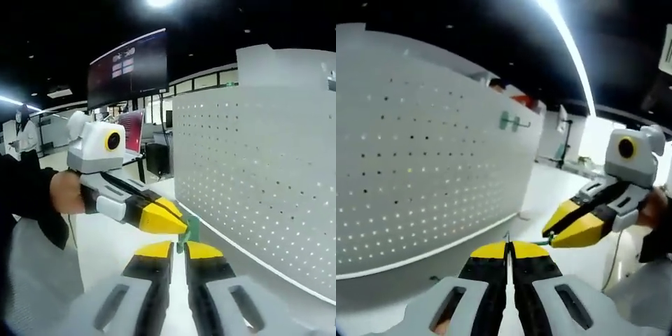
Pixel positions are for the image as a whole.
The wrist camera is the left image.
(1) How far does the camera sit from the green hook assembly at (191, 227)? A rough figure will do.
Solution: 14 cm, roughly.
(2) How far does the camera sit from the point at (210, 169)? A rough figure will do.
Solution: 36 cm, roughly.
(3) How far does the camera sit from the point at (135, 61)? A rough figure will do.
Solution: 58 cm, roughly.
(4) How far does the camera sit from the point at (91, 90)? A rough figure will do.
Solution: 78 cm, roughly.
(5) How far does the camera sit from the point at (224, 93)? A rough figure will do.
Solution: 27 cm, roughly.
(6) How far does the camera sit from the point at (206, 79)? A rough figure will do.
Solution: 378 cm, roughly.
